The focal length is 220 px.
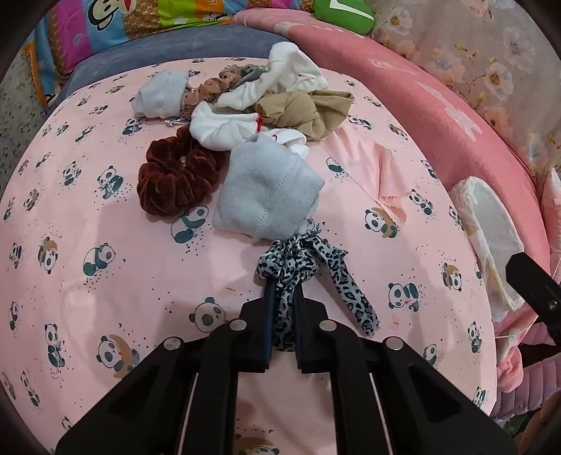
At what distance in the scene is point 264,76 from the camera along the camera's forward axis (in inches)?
5.85

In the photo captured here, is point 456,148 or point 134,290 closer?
point 134,290

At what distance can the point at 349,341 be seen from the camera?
0.223 ft

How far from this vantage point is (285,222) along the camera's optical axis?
4.84 inches

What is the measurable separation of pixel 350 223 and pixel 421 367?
5.02 inches

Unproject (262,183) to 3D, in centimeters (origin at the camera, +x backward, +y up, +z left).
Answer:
(-11.4, 2.5, 1.3)

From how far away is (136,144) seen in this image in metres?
0.162

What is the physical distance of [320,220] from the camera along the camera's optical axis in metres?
0.162

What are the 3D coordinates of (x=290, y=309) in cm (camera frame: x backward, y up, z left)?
(-10.5, -4.1, -0.3)

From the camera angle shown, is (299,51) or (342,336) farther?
(299,51)

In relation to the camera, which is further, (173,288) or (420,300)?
(420,300)

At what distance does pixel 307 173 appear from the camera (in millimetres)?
117

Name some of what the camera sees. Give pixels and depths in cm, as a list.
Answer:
- dark red velvet scrunchie (175, 179): 12.7 cm
- thin pink cloth (372, 168): 20.7 cm
- grey sock (267, 193): 11.6 cm
- pink panda-print table (105, 280): 10.6 cm
- leopard-print scrunchie (298, 263): 12.1 cm
- tan cloth (305, 109): 17.8 cm

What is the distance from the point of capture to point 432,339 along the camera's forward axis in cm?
13.3

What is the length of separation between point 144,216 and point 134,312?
6.9 centimetres

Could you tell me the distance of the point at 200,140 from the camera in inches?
5.28

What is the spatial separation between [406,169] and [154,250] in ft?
0.894

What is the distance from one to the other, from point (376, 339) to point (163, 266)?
152 mm
